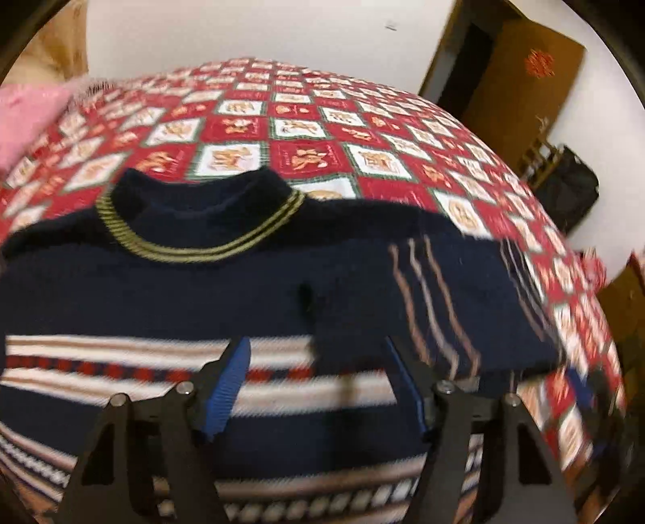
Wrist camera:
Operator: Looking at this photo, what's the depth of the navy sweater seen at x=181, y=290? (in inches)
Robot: 5.7 inches
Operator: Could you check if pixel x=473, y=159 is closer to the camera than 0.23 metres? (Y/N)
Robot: N
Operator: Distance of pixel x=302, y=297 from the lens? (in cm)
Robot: 16.1 centimetres
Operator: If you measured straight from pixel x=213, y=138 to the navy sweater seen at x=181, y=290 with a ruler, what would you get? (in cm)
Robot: 24.4 centimetres
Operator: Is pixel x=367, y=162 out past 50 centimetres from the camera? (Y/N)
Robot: N
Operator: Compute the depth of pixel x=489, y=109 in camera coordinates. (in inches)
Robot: 60.4 inches
